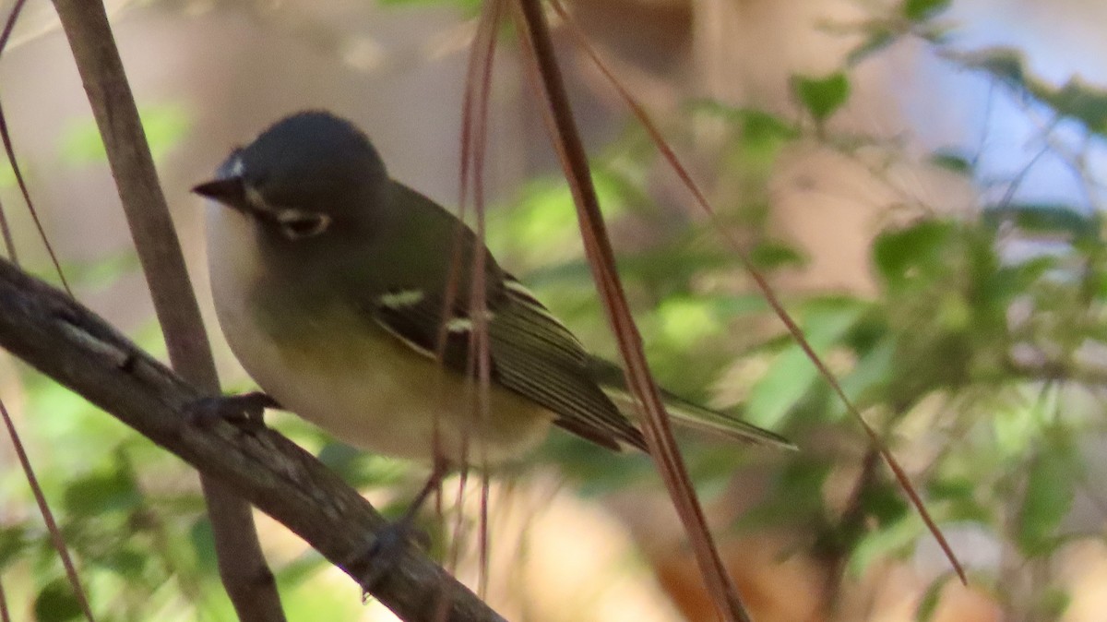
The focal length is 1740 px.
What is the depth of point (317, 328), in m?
0.295
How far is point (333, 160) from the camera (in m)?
0.294
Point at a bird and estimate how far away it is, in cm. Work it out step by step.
Location: (397, 313)
Edge pixels: (193, 189), (791, 446)
Apparent size = √((791 − 193)² + (446 − 189)²) = 651 px
Actual size ≈ 11.2 cm
Depth = focal length × actual size / apparent size = 1740 × 11.2 / 651 = 29.9 cm
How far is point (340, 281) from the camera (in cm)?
30.3
